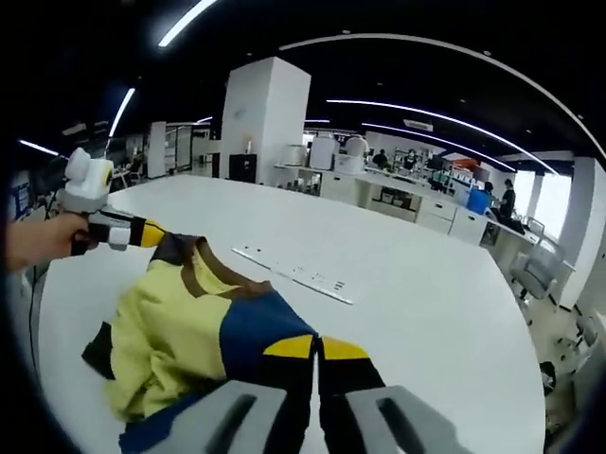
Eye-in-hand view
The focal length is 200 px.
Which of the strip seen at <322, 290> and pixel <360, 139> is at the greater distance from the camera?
pixel <360, 139>
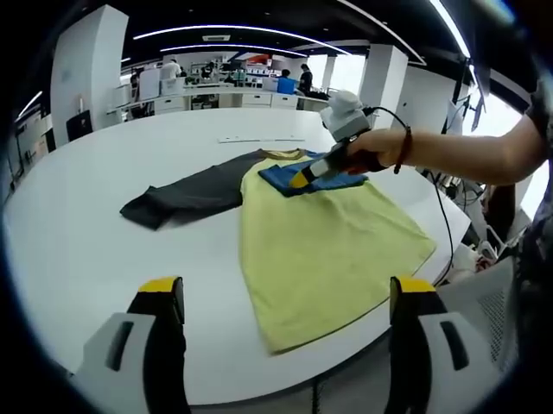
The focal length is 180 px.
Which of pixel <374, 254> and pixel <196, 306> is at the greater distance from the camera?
pixel <374, 254>
